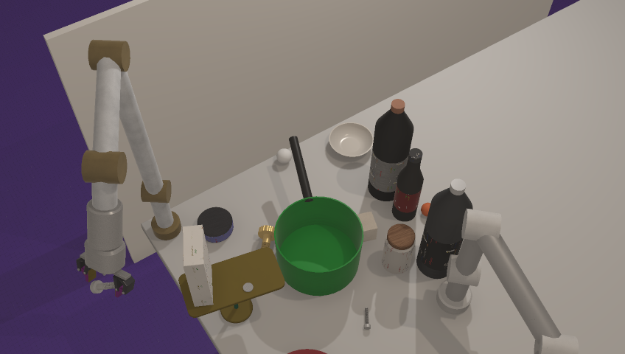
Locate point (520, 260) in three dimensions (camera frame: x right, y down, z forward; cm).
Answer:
(49.3, 19.8, 164.2)

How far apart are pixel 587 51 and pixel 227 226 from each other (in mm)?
1210

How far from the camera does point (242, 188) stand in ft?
5.78

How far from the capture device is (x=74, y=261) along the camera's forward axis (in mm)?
2334

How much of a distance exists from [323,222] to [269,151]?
700 mm

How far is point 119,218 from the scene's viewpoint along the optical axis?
1141 mm

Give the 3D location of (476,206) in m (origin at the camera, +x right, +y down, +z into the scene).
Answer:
(0.410, 0.075, 1.733)

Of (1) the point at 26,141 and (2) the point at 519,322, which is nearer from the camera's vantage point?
(2) the point at 519,322

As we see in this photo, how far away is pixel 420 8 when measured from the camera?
226.5 centimetres

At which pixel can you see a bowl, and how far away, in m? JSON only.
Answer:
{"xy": [351, 139], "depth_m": 1.855}

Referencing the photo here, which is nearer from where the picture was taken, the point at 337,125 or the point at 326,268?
the point at 326,268

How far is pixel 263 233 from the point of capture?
1.64 meters

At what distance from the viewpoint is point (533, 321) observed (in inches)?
49.53

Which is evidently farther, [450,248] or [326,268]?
[326,268]

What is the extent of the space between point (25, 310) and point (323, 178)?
3.711ft

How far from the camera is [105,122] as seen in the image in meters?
1.12

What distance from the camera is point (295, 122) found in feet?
7.55

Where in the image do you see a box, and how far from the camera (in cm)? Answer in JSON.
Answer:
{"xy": [197, 265], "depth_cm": 128.9}

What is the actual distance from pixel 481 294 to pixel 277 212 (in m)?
0.52
